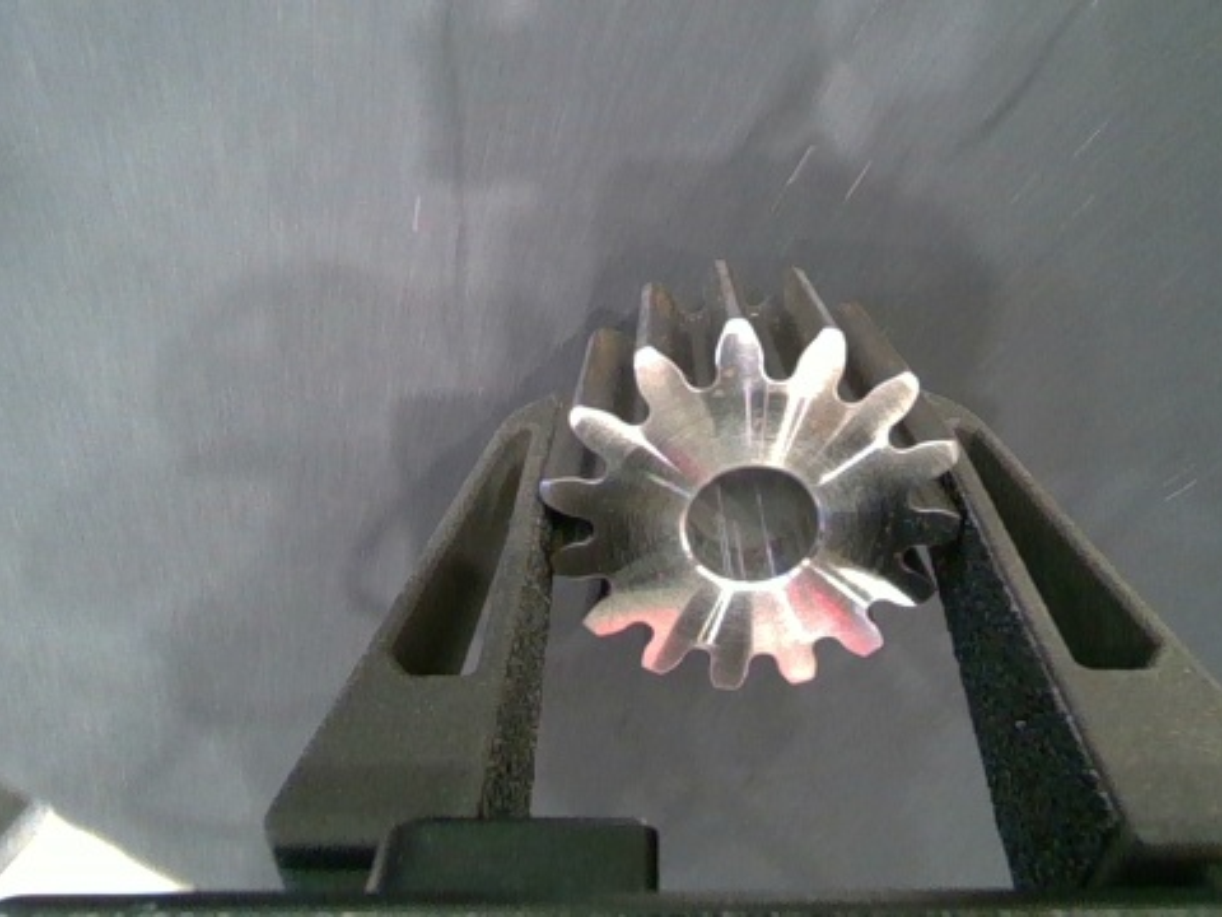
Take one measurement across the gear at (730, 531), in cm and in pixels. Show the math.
Physical size: about 4.7 cm
Opposite edges: (644, 666), (846, 351)
Apparent size = sqrt((846 - 644)^2 + (666 - 351)^2) = 374 px
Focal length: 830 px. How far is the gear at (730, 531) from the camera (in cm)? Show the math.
Depth = focal length * physical size / apparent size = 830 * 4.7 / 374 = 10.4 cm
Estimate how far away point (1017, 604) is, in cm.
8.2
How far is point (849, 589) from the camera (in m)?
0.10
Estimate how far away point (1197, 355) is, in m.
0.14
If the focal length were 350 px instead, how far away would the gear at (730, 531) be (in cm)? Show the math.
Depth = focal length * physical size / apparent size = 350 * 4.7 / 374 = 4.4 cm
